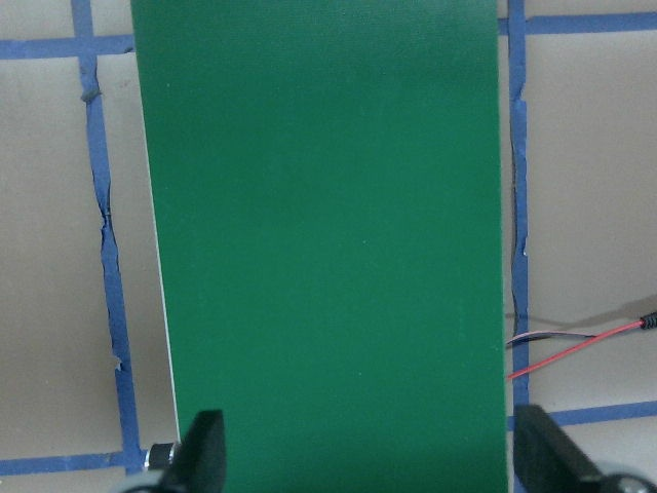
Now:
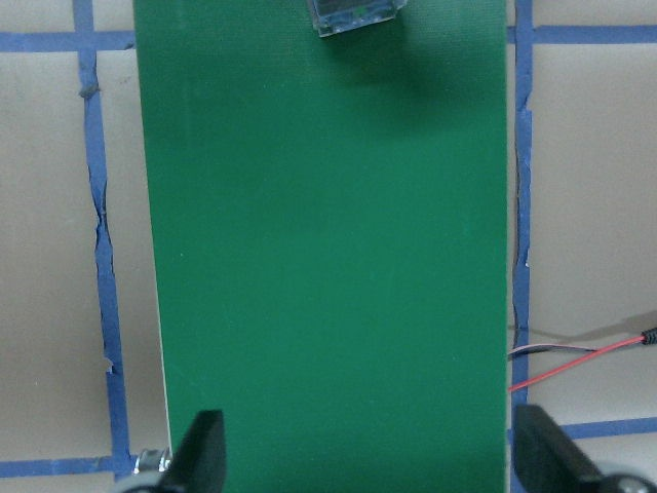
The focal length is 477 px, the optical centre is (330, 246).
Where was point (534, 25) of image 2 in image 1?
[526, 16]
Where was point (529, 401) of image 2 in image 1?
[530, 389]
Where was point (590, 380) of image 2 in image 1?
[591, 366]
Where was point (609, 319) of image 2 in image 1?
[608, 305]
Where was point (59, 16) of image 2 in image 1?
[58, 23]
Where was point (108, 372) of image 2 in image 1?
[117, 369]
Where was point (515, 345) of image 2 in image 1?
[515, 333]
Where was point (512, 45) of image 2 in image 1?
[505, 37]
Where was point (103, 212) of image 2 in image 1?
[107, 212]
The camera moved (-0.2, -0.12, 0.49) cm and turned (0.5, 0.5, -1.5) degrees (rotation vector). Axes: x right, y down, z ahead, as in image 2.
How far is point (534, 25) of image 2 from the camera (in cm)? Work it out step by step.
Match in image 1: (526, 16)
Lens distortion: small
Without the rotation = (526, 16) rotated by (-0.5, -0.5, 1.5) degrees = (526, 27)
Shift in x = 526 − 534 = -8 px, too small to triangulate
Depth by eye ≈ 26.3 cm
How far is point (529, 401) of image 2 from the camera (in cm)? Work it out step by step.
Match in image 1: (530, 389)
Lens distortion: small
Without the rotation = (530, 389) rotated by (-0.5, -0.5, 1.5) degrees = (522, 398)
Shift in x = 522 − 529 = -7 px, too small to triangulate
Depth by eye ≈ 28.8 cm
